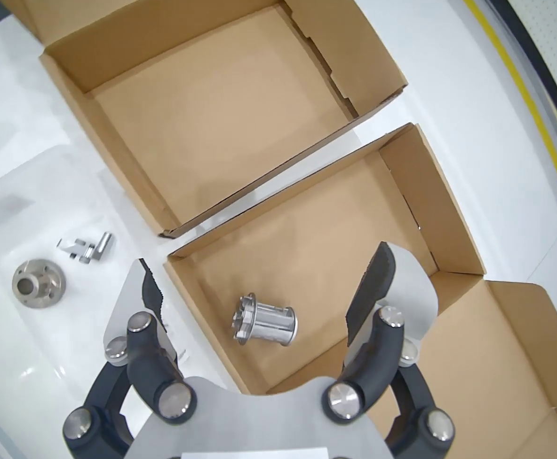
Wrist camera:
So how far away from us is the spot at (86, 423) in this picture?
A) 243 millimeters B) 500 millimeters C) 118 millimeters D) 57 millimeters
D) 57 millimeters

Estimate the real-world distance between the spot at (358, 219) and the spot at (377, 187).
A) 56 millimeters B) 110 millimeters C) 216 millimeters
A) 56 millimeters

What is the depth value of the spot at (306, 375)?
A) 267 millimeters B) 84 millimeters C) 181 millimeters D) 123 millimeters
A) 267 millimeters

